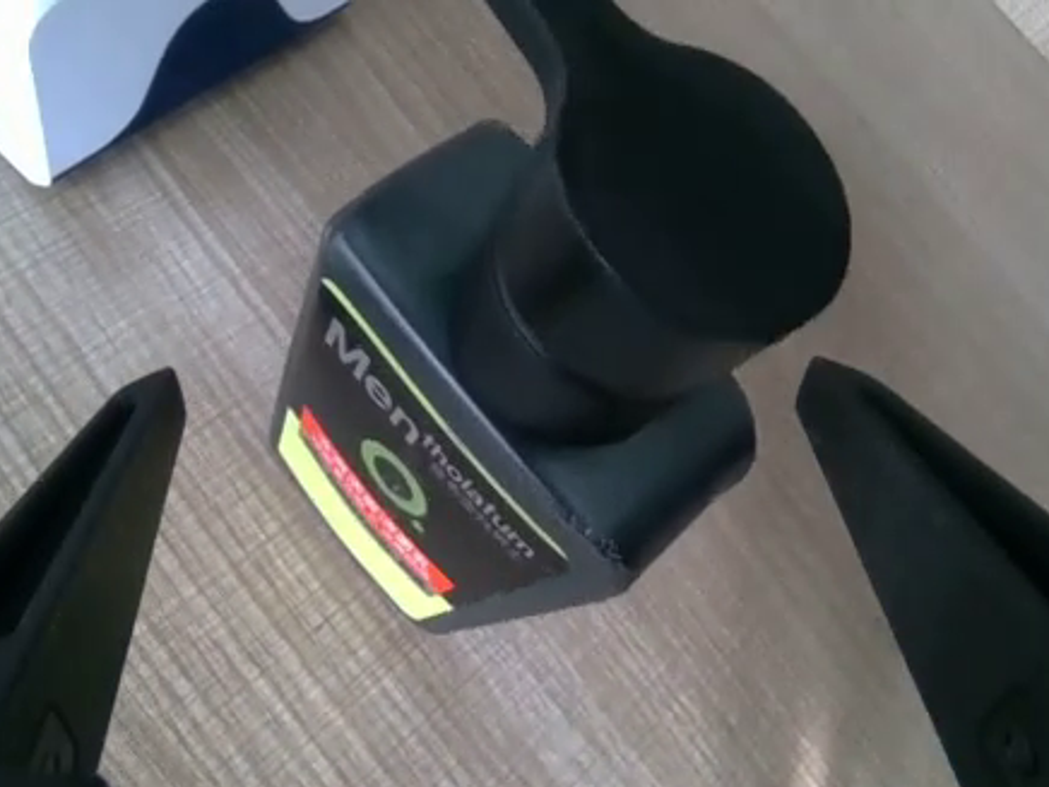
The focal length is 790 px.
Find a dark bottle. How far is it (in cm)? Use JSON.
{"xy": [559, 277], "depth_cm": 7.5}
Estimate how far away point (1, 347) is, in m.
0.182
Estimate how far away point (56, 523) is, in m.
0.092
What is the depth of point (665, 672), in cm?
20.0
